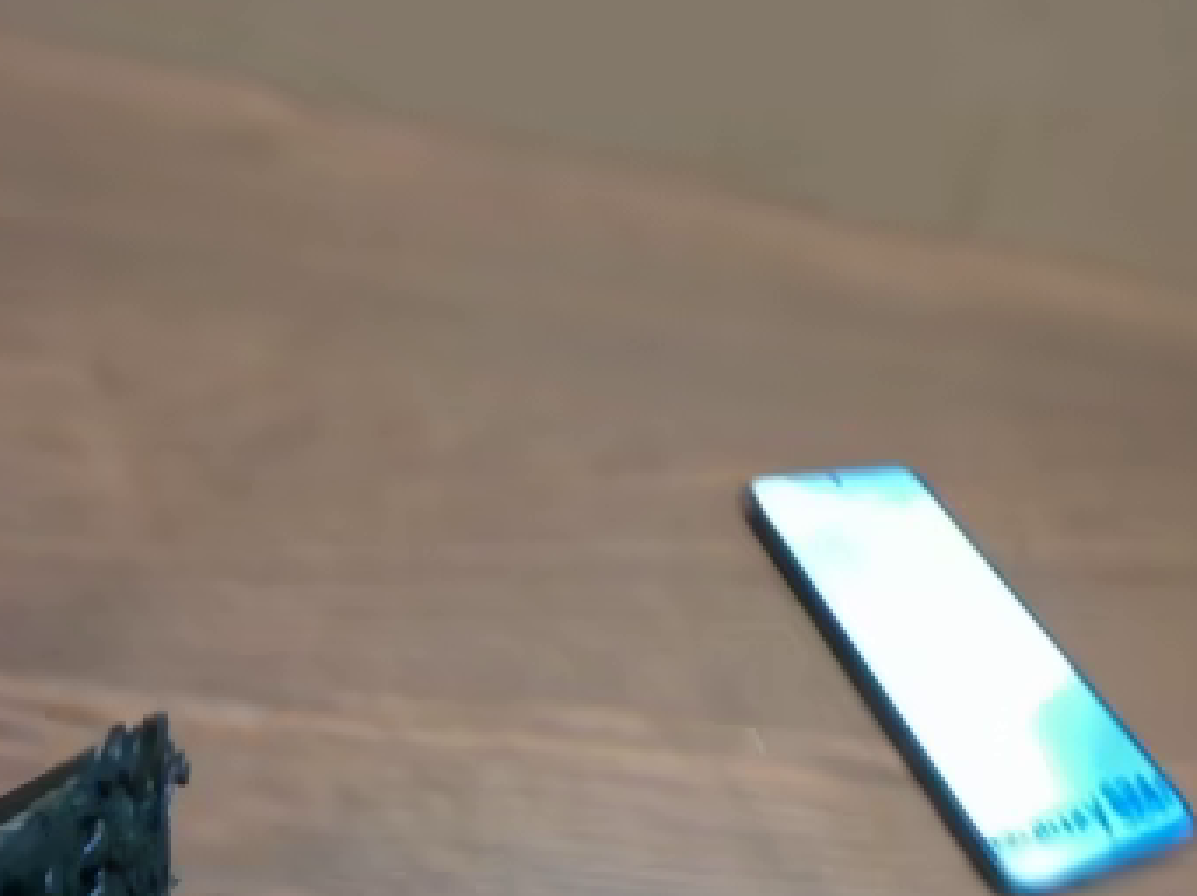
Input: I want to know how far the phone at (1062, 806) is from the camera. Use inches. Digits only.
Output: 12.4
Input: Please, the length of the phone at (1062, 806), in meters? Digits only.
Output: 0.162
